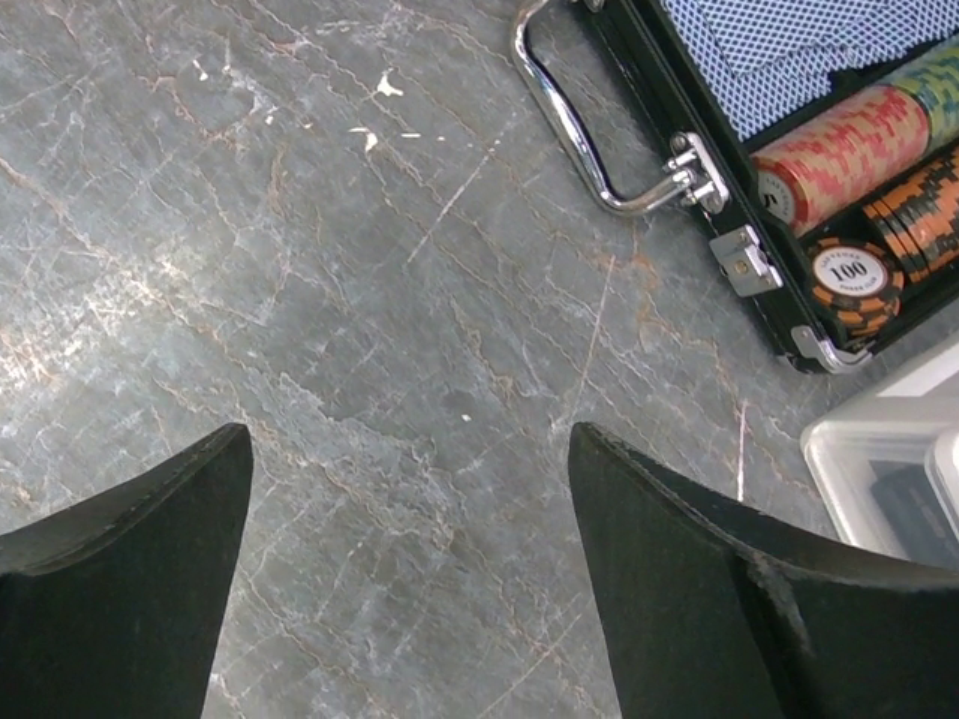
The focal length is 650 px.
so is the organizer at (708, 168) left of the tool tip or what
no

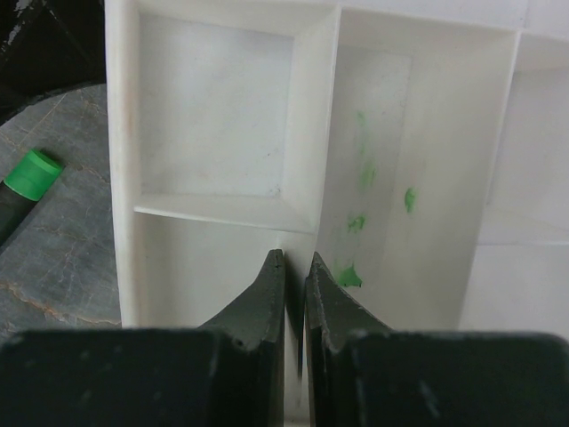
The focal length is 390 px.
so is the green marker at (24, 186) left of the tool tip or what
yes

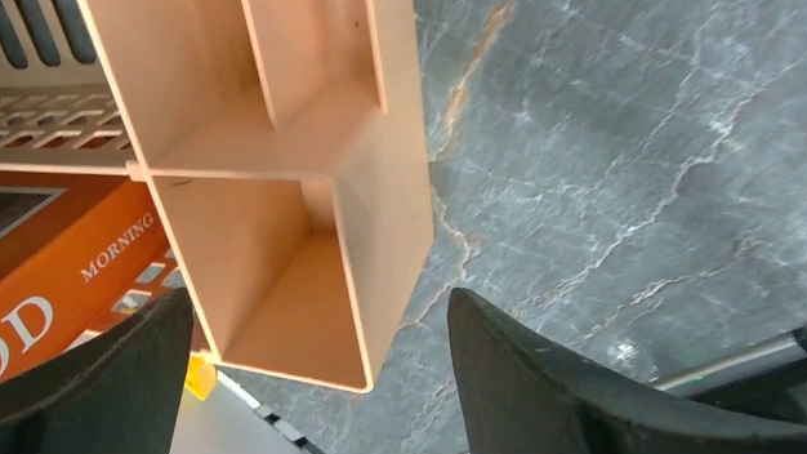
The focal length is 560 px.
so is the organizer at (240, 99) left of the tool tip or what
yes

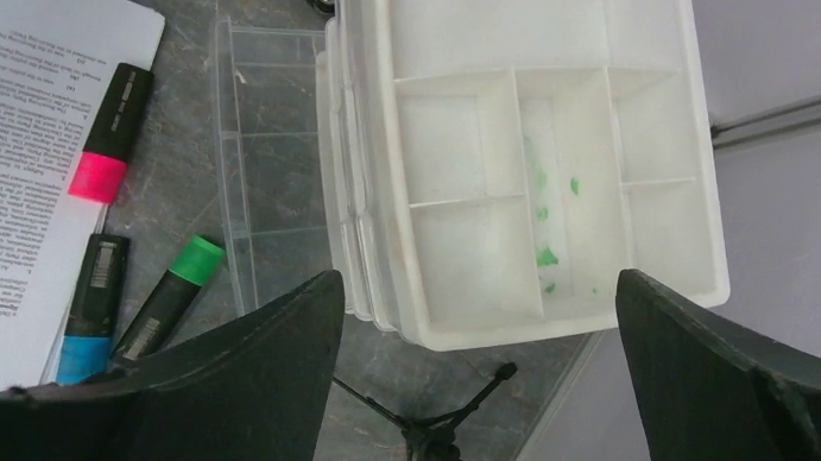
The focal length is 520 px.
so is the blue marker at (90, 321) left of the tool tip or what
yes

